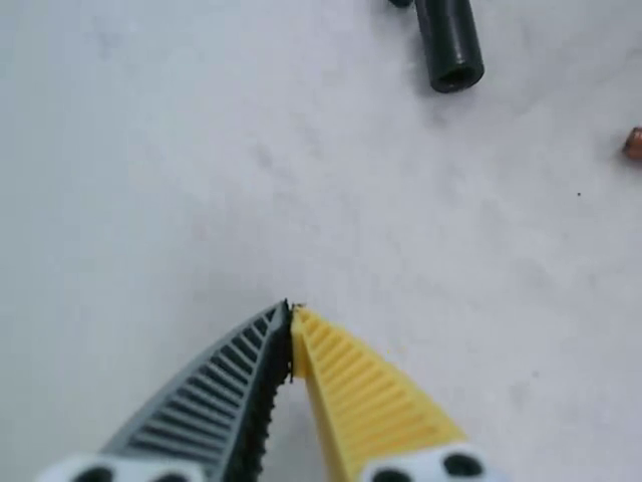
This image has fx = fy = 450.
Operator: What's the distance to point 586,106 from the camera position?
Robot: roughly 15.2cm
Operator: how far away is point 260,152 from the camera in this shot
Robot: roughly 22.0cm
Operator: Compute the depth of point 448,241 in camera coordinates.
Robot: roughly 16.8cm
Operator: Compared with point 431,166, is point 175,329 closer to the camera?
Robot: no
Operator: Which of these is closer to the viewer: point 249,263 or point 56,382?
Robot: point 249,263
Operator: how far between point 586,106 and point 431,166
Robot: roughly 5.4cm
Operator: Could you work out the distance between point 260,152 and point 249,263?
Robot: roughly 5.5cm
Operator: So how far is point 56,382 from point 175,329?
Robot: roughly 9.6cm
